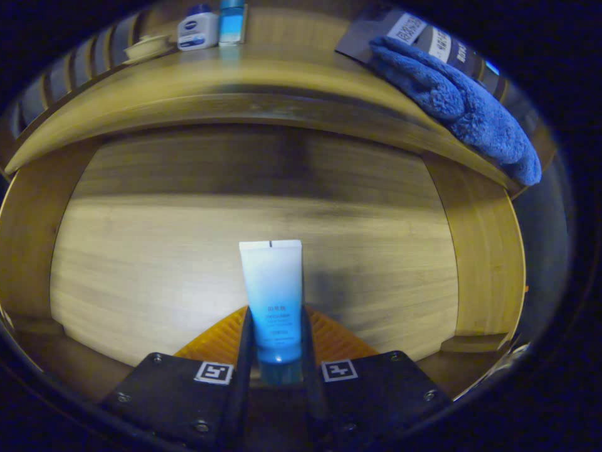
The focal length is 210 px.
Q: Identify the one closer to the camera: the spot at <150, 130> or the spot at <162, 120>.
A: the spot at <162, 120>
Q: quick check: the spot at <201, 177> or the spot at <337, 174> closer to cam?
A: The spot at <201, 177> sits closer.
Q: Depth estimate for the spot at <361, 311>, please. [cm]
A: Its depth is about 16.9 centimeters.
